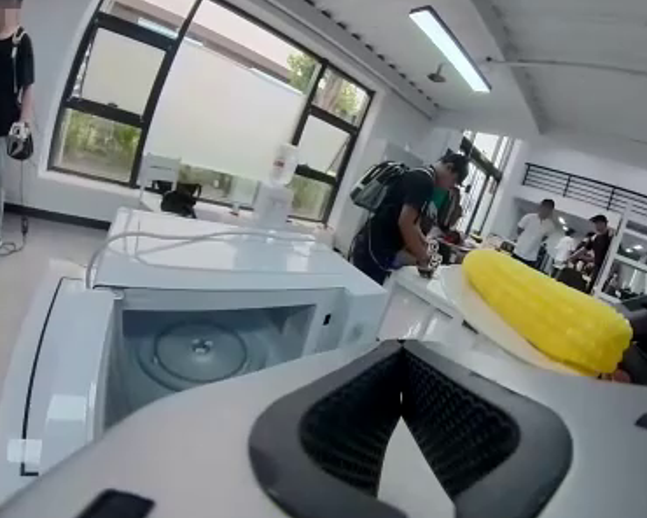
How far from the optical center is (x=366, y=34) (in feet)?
8.10

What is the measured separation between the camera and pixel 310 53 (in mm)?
2873

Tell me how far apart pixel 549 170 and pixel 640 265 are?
4432 mm

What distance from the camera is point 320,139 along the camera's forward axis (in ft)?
11.73

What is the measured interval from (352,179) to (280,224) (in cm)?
134.2

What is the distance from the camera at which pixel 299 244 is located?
612 millimetres

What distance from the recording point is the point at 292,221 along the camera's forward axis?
3667 mm

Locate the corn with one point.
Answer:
(548, 308)

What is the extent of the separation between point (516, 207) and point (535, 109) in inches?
175.45

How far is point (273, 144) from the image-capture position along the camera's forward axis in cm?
327.2

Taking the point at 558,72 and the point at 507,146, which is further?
the point at 507,146

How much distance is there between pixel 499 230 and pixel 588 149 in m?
4.19

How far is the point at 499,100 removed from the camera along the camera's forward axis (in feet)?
8.48

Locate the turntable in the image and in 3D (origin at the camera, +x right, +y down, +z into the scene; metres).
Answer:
[198,347], at (-0.249, 0.175, 0.528)

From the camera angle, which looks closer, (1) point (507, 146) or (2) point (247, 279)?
(2) point (247, 279)

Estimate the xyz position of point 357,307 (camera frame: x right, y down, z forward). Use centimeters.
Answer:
(5.8, 8.5, 46.8)

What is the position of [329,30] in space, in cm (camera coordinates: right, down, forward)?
(-8.4, -264.0, 246.9)

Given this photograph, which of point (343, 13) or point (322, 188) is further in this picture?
point (322, 188)

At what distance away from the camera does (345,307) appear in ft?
1.54
